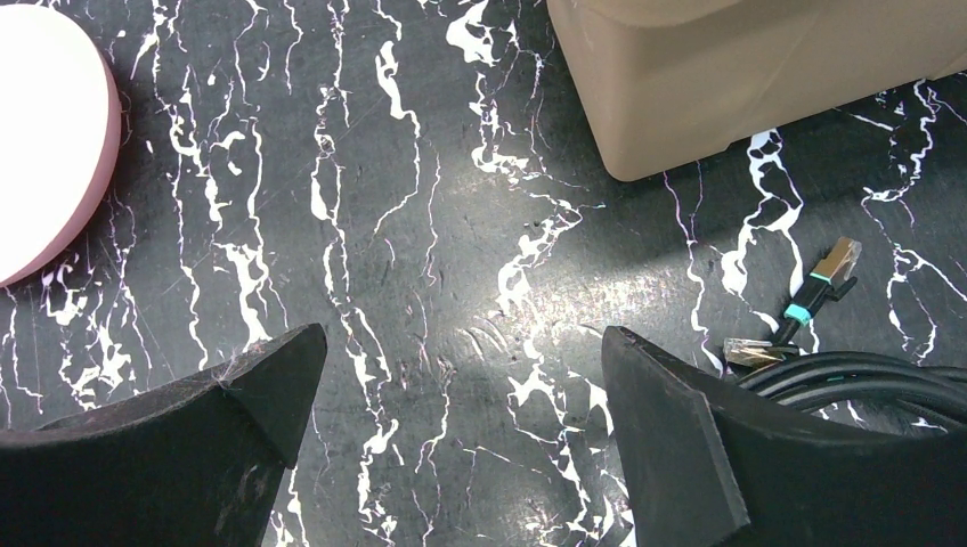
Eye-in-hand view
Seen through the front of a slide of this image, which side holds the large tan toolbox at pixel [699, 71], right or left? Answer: right
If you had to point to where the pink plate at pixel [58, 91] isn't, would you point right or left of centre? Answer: right
